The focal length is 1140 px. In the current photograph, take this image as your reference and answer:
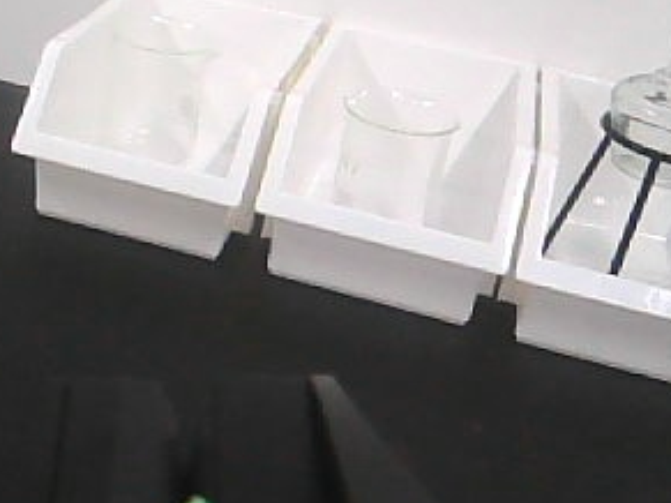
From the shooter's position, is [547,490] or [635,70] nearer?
[547,490]

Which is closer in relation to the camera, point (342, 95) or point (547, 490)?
point (547, 490)

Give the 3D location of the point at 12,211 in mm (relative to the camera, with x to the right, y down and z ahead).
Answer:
(-216, -26, 747)

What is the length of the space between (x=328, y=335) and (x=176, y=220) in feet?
0.410

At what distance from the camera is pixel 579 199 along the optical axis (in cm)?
79.5

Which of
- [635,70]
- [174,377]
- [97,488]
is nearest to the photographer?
[97,488]

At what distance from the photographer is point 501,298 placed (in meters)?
0.763

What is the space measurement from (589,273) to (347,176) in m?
0.164

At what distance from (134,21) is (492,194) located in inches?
11.98

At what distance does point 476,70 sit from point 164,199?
276 millimetres

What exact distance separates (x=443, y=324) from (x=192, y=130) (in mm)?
259

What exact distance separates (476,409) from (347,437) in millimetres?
556

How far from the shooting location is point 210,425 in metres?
0.112

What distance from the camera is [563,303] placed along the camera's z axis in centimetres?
70.0

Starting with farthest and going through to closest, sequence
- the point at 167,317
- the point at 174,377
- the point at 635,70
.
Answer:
the point at 635,70 > the point at 167,317 > the point at 174,377

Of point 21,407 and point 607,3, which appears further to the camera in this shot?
point 607,3

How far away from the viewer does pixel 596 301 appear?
0.686 metres

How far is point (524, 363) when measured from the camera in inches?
27.87

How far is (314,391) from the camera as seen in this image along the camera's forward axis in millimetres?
120

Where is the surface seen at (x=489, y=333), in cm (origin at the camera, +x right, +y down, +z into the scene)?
(9.3, 4.9, 72.9)

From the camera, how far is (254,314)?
0.694 metres

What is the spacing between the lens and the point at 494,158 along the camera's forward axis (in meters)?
0.753

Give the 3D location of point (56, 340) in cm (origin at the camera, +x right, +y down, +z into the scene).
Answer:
(-15.5, 5.0, 63.0)
